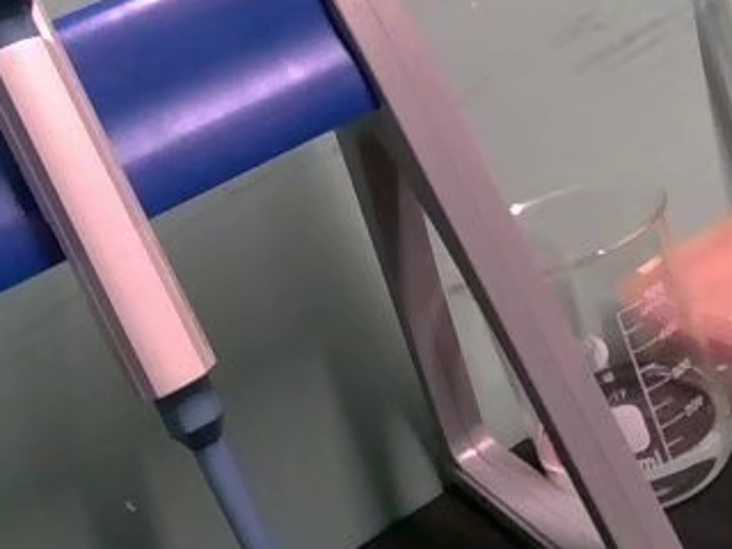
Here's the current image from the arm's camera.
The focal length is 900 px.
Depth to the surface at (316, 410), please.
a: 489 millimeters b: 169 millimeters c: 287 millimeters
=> a
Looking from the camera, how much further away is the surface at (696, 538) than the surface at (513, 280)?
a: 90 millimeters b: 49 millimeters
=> a
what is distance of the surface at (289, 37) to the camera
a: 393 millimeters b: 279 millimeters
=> b
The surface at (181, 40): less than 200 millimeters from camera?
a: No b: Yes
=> a
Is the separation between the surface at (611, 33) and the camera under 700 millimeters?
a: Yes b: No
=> a
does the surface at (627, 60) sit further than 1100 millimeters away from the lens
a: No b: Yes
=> a
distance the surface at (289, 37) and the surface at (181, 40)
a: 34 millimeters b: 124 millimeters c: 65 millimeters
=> a
